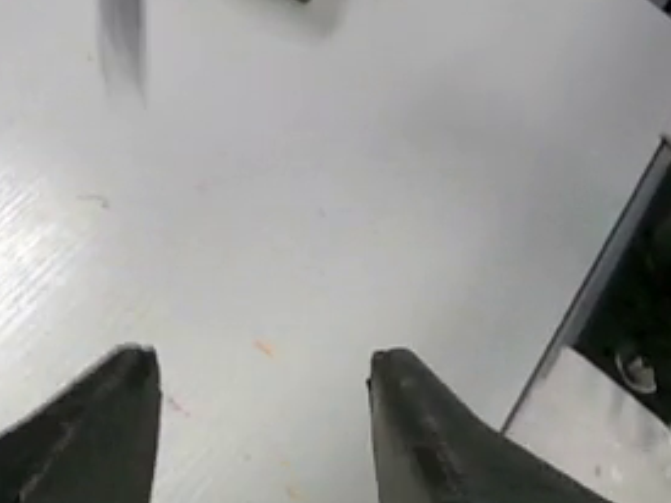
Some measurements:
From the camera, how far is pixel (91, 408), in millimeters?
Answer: 110
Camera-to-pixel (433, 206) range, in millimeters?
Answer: 547
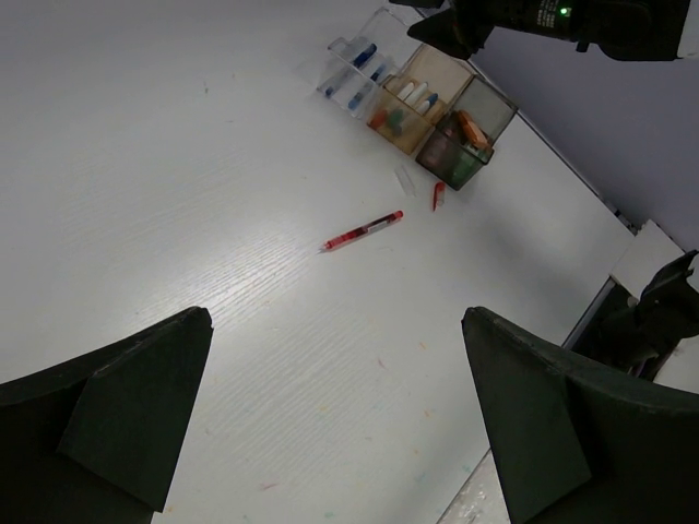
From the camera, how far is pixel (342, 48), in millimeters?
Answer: 617
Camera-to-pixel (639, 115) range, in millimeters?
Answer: 657
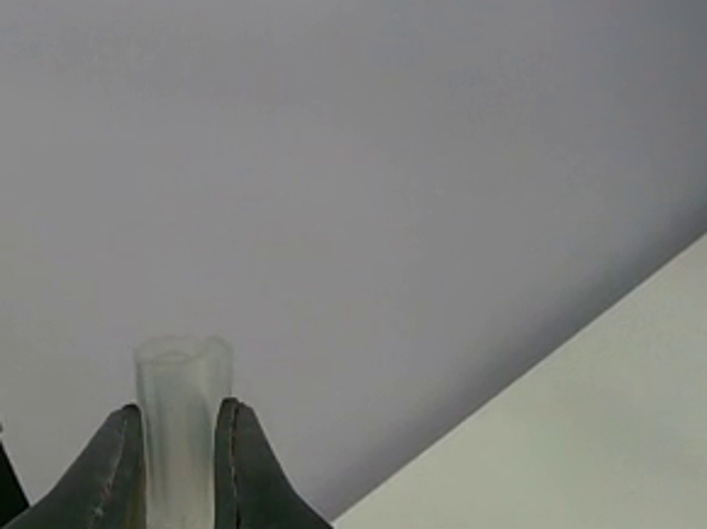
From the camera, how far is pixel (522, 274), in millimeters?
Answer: 716
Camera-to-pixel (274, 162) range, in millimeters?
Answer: 639
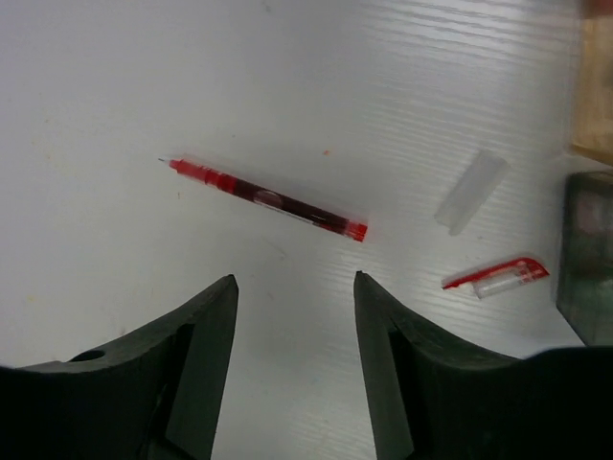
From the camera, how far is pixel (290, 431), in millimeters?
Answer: 261
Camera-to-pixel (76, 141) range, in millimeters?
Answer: 227
